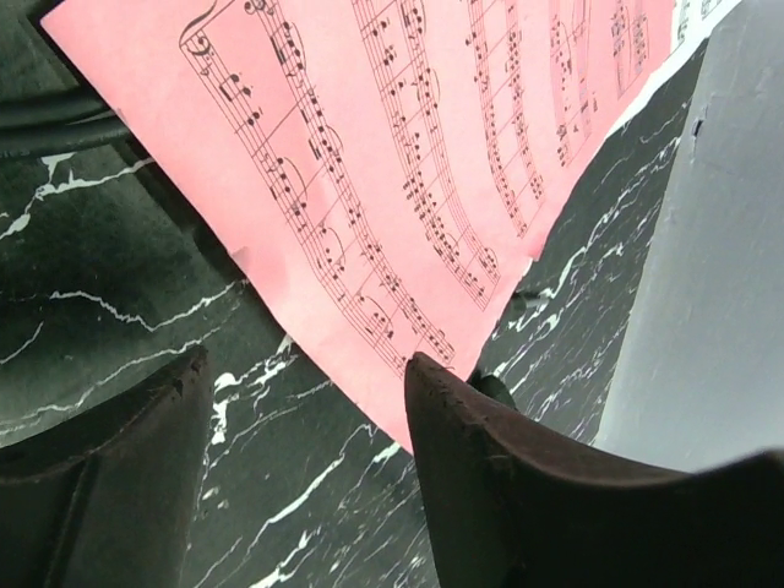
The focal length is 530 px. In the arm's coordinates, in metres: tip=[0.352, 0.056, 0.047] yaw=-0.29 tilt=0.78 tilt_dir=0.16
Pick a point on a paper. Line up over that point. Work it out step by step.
Paper: at (373, 131)
Where the gripper would land: (230, 307)
Error right in the image ≈ 0.059 m
Error up in the image ≈ 0.047 m
Image right, in the arm's axes = (cos(yaw), sin(yaw)) = (cos(-0.29), sin(-0.29)) = (0.958, -0.286)
Image up, in the arm's axes = (-sin(yaw), cos(yaw)) = (0.286, 0.958)
Move = error right * image right + error up * image up = 0.059 * (0.958, -0.286) + 0.047 * (0.286, 0.958) = (0.070, 0.028) m
Target = tip + move = (0.352, 0.056) + (0.070, 0.028) = (0.422, 0.084) m
Length of the move = sqrt(0.070^2 + 0.028^2) = 0.075 m
Already lined up (within 0.02 m)? 0.075 >= 0.02, so no
